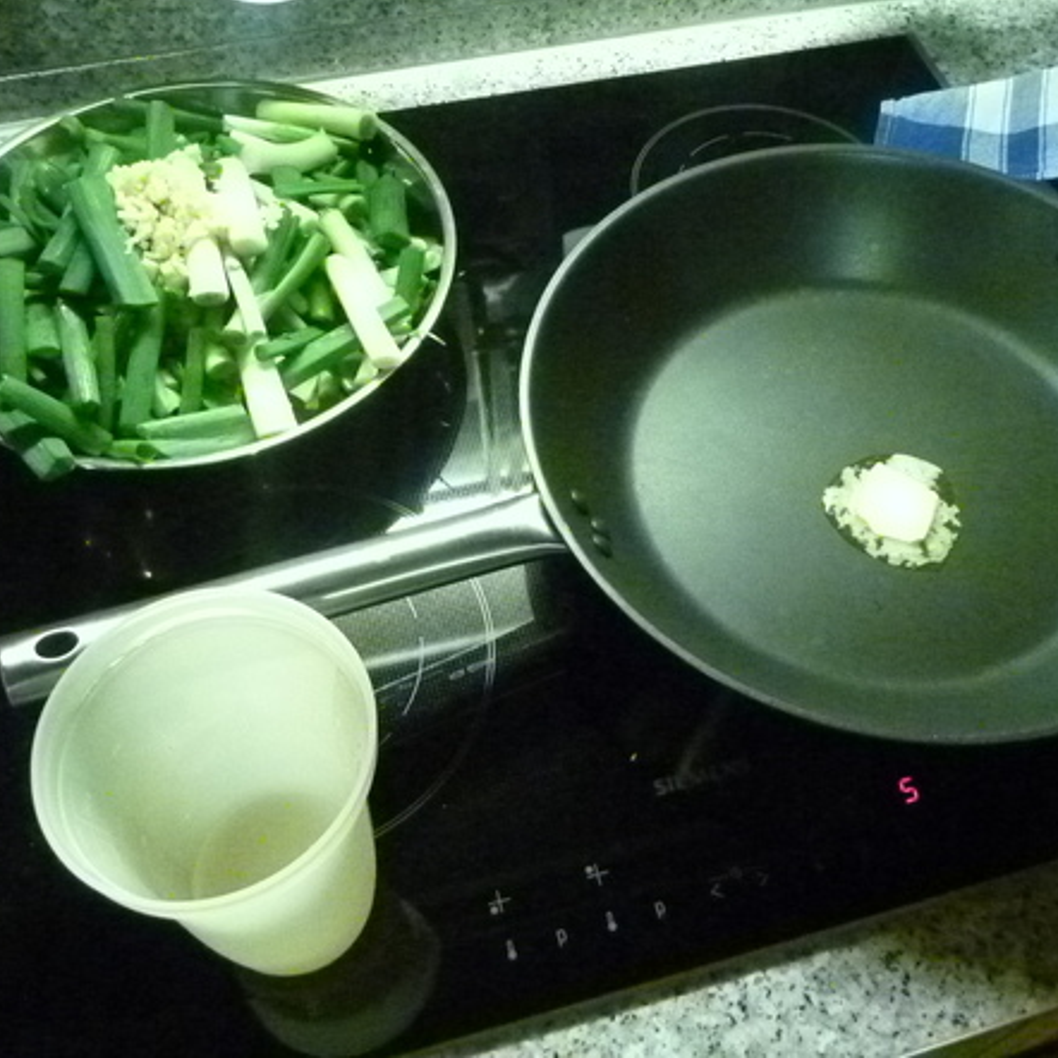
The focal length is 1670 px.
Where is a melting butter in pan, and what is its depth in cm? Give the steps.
Pixel: (894, 511)
Edges: (829, 484), (956, 534)
Apparent span = sqrt((956 - 829)^2 + (534 - 484)^2) = 136 px
Physical span: about 5.8 cm
Distance = focal length * physical span / apparent span = 1670 * 5.8 / 136 = 71.2 cm
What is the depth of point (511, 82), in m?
0.845
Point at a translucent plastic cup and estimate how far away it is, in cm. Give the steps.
Pixel: (219, 776)
Edges: (128, 618), (324, 963)
Apparent span = sqrt((324 - 128)^2 + (963 - 618)^2) = 397 px
Physical span: about 13.3 cm
Distance = focal length * physical span / apparent span = 1670 * 13.3 / 397 = 55.9 cm
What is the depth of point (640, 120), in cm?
83.2
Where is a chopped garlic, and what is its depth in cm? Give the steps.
Pixel: (166, 211)
Edges: (159, 159), (175, 288)
Apparent span = sqrt((175 - 159)^2 + (288 - 159)^2) = 130 px
Physical span: about 5.4 cm
Distance = focal length * physical span / apparent span = 1670 * 5.4 / 130 = 69.4 cm
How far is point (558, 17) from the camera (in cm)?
84.2
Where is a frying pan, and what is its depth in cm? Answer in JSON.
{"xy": [848, 377], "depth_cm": 75.6}
